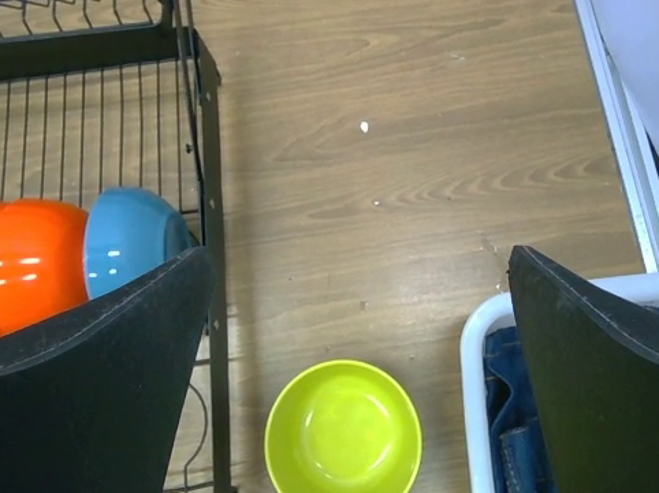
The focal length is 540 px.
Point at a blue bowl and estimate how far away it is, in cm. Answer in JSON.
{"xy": [134, 231], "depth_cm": 36.9}
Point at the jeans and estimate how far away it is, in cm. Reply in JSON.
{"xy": [522, 477], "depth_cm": 33.5}
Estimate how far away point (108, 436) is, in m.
0.094
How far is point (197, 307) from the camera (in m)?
0.138
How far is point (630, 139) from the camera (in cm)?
53.6
